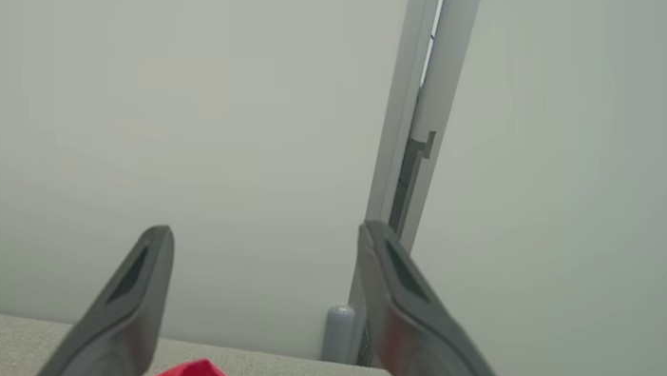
Q1. Which is the closer of the two, the point at (407, 36) or the point at (581, 286)?
A1. point at (407, 36)

Q2. In this image, is the point at (601, 310) over 0.51 m away from the camera? Yes or no?
A2. Yes.

Q3. Checking: how far is the point at (407, 36) from the point at (581, 286) (m)?
A3. 0.403

Q4. From where this photo was taken, how far away is the point at (55, 215) (m)?
A4. 0.620

Q5. Say how far the point at (55, 215) is from the point at (74, 12). Give it in m.
A5. 0.286

Q6. How far is the point at (434, 94) from where the picture was taken (m)?
A6. 0.568

